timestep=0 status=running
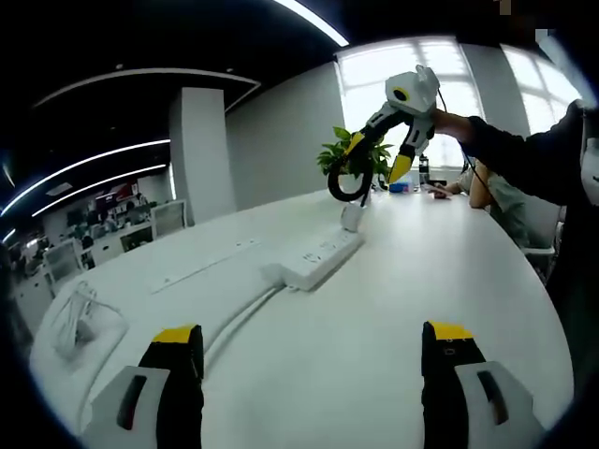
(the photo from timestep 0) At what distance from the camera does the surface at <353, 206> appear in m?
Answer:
0.35
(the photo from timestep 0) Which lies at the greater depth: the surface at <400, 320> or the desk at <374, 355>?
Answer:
surface at <400, 320>
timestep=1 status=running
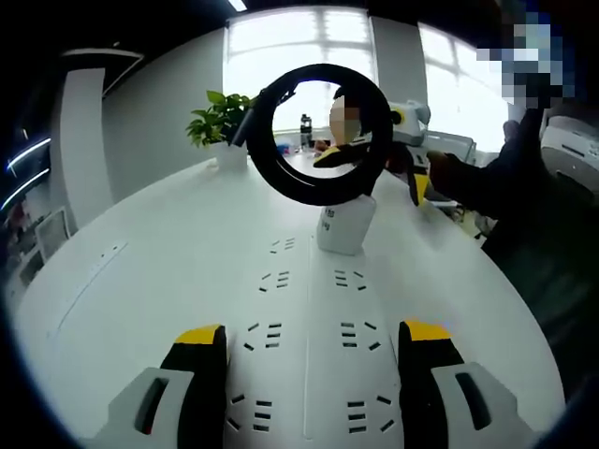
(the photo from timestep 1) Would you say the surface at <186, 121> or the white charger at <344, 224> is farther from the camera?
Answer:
surface at <186, 121>
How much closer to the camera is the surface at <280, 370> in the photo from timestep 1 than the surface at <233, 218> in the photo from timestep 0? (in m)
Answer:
0.76
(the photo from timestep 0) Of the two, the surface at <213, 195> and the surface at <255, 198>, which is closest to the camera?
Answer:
surface at <213, 195>
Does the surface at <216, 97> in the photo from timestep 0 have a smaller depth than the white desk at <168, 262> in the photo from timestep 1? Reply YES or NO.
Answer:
NO.
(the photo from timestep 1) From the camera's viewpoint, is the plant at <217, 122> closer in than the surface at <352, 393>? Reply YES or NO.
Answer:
NO.
